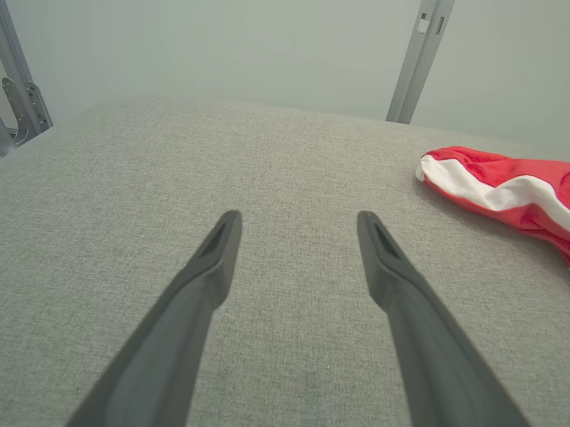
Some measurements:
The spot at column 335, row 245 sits 8.8 in from the camera.
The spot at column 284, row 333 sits 6.9 in from the camera.
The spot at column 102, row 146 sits 12.1 in from the camera.
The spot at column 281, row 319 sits 7.1 in from the camera.
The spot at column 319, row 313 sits 7.3 in from the camera.
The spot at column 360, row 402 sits 6.1 in from the camera.
